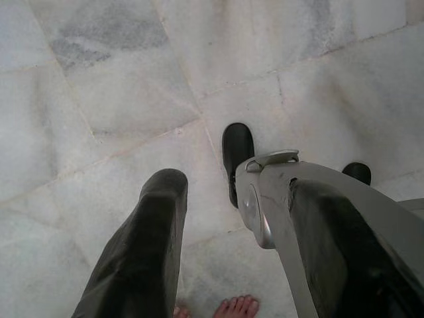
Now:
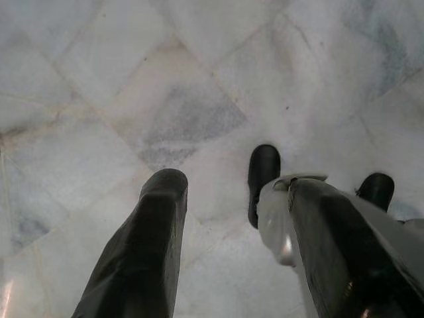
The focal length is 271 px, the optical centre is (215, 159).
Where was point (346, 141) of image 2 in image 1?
[257, 94]
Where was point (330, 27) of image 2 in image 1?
out of view
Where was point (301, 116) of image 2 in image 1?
[222, 56]
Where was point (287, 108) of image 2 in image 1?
[209, 43]
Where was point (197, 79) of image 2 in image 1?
out of view
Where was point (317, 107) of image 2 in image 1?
[239, 52]
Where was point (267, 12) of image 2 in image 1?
out of view
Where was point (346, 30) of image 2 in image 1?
out of view
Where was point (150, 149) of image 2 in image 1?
[63, 41]
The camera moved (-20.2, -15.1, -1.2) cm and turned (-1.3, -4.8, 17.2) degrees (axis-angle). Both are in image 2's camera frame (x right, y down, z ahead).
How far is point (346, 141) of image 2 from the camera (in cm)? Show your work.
In image 1: (257, 94)
Lens distortion: small
Corrected for the turn = (257, 94) rotated by (1.3, 4.8, -17.2) degrees = (258, 73)
Shift in x = 258 − 346 = -88 px
Pixels from centre = 258 − 215 = 43 px
Depth = (focal length × move right − pixels from centre × move ahead) ÷ shift = (271 × (-20.2) − 43 × (-1.2)) ÷ (-88) = (-5474.2 − (-51.6)) ÷ (-88) = -5422.6 ÷ (-88) = 61.6 cm
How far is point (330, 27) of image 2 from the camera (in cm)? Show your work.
In image 1: out of view, so can't triangulate
Depth by eye ≈ 58.5 cm
